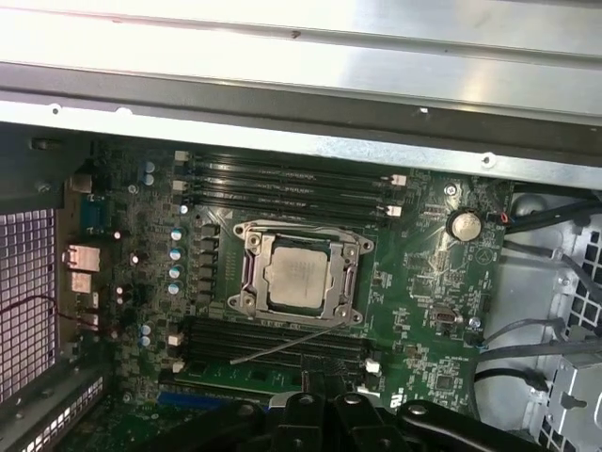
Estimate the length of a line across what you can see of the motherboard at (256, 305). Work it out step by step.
Real size: about 30.8 cm
Endpoints: (78, 293), (484, 321)
Size in pixels = sqrt((484 - 78)^2 + (321 - 293)^2) = 407 px
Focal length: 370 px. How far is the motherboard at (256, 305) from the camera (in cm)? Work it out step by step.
Depth = focal length * real size / size in pixels = 370 * 30.8 / 407 = 28.0 cm
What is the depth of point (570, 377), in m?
0.20
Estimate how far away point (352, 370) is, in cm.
28.7
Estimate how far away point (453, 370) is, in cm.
28.8
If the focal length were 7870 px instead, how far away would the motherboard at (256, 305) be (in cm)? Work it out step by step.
Depth = focal length * real size / size in pixels = 7870 * 30.8 / 407 = 595.6 cm
